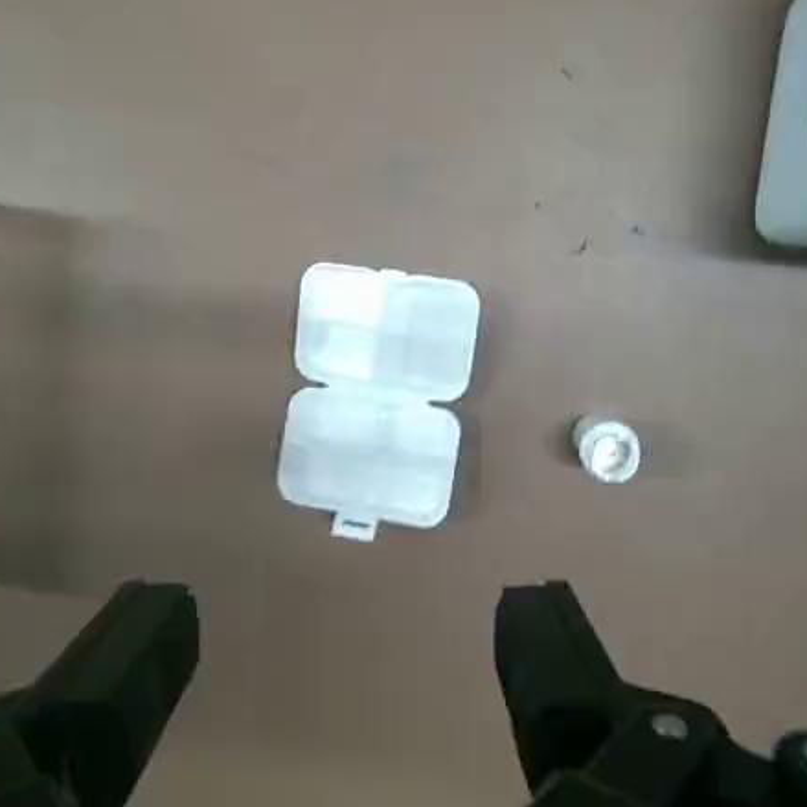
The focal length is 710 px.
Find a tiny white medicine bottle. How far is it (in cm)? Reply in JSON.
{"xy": [607, 447], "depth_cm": 40.4}
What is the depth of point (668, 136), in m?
0.42
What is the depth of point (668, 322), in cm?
43.3
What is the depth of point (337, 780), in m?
0.50
